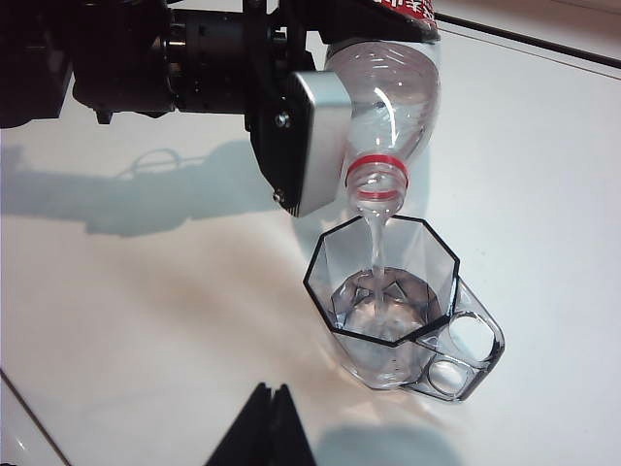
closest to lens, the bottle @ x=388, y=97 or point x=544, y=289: The bottle @ x=388, y=97
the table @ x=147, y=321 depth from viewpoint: 35.0 cm
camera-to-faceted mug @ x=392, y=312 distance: 32.0 cm
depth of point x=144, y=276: 37.6 cm
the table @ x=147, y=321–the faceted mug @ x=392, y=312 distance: 19.2 cm
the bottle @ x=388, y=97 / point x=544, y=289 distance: 20.0 cm
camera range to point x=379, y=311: 32.2 cm
